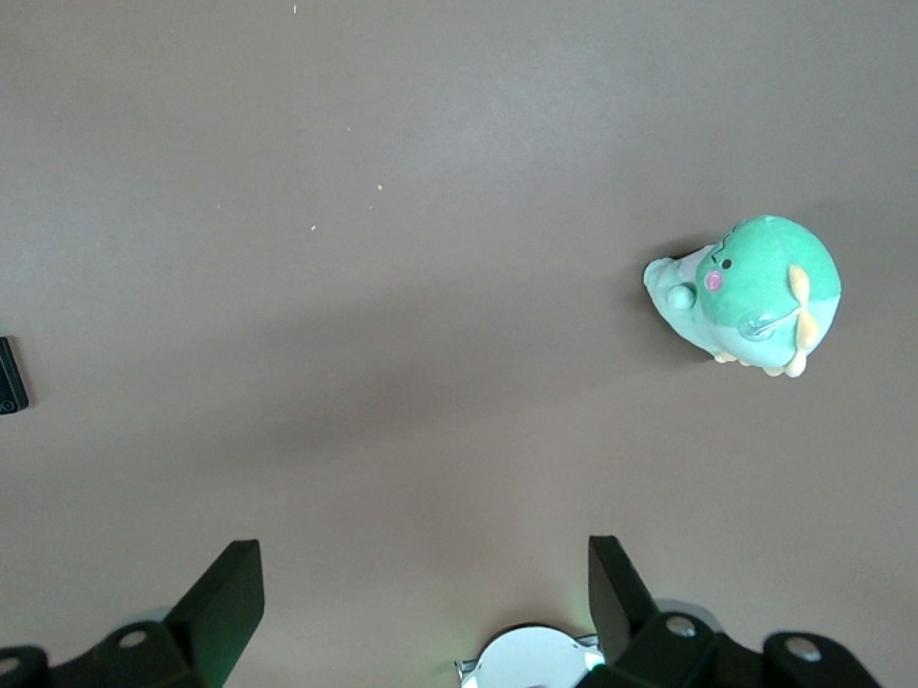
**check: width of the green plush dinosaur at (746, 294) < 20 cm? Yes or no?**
Yes.

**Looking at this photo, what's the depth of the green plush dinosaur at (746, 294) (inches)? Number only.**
16.8

